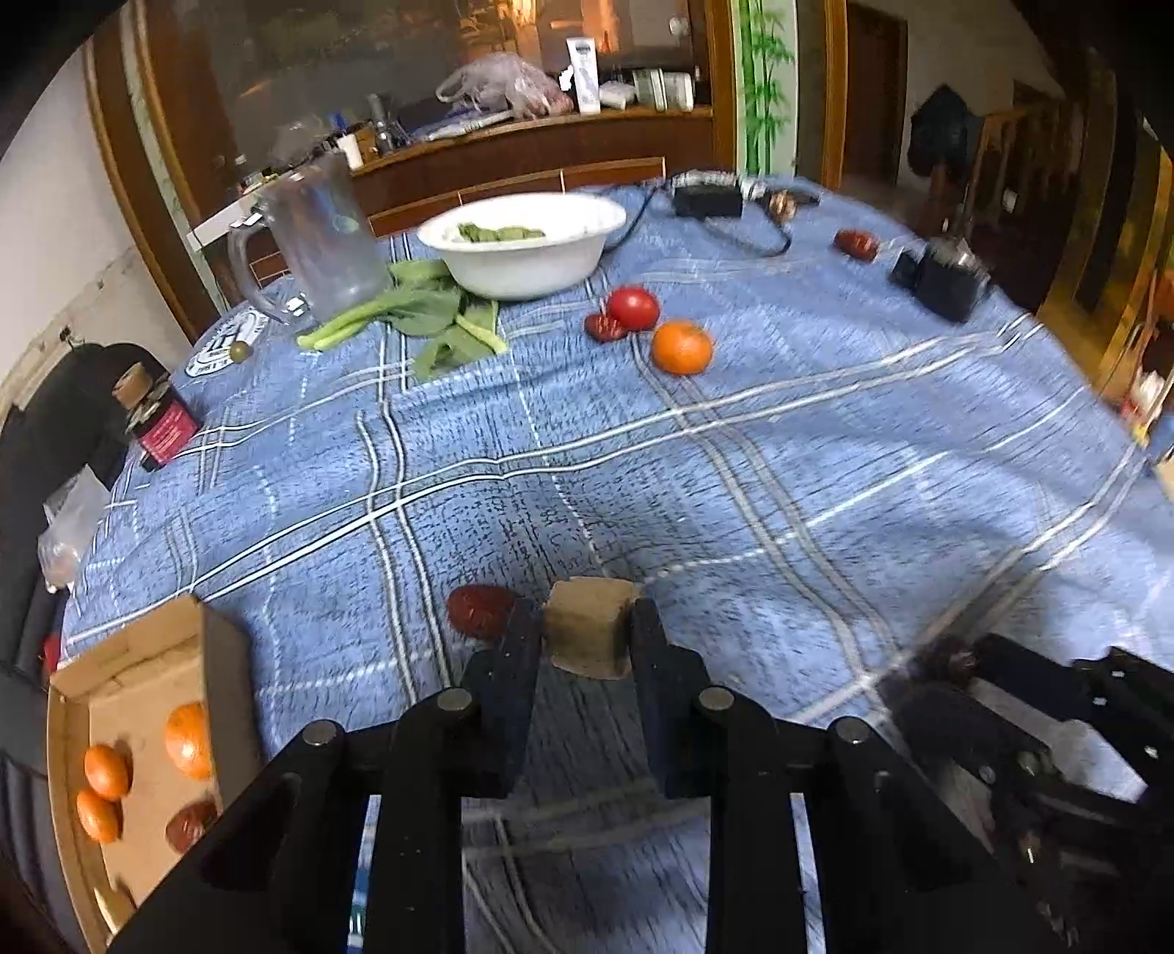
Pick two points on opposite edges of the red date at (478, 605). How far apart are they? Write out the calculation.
Real size ≈ 2.0 cm
Opposite edges: (471, 638), (484, 584)
Size in the image = √((484 − 471)² + (638 − 584)²) = 56 px
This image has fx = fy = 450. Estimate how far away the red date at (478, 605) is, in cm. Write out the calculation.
Distance = focal length × real size / size in the image = 450 × 2.0 / 56 = 16.1 cm
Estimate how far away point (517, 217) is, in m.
0.33
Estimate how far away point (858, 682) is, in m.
0.13
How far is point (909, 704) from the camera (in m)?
0.12
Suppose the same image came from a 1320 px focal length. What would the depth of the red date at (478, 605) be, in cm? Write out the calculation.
Distance = focal length × real size / size in the image = 1320 × 2.0 / 56 = 47.1 cm
